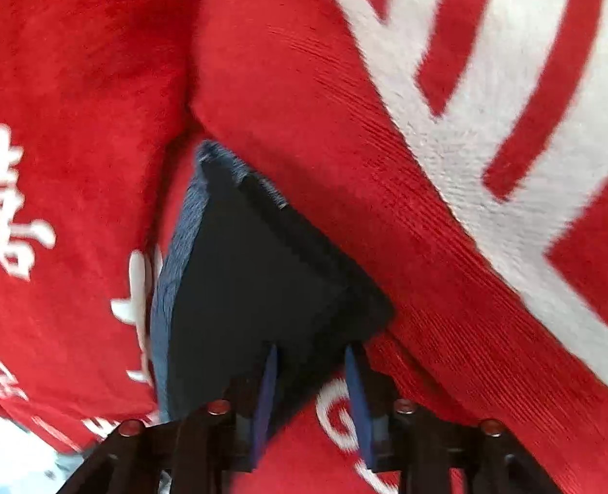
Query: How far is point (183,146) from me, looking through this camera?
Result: About 0.219 m.
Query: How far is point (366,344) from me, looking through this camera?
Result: About 0.099 m.
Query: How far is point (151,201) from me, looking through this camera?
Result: About 0.238 m.
